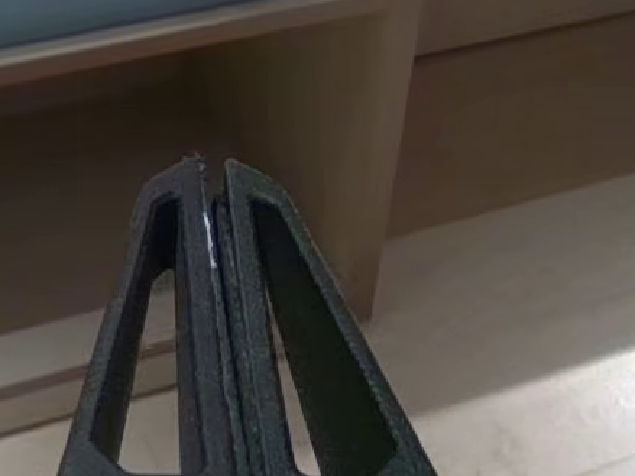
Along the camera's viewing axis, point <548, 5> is 1.7 meters out.
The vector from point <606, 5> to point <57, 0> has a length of 1.3 meters.
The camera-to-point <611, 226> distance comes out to 1.3 meters.
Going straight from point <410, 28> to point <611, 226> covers 0.5 meters.
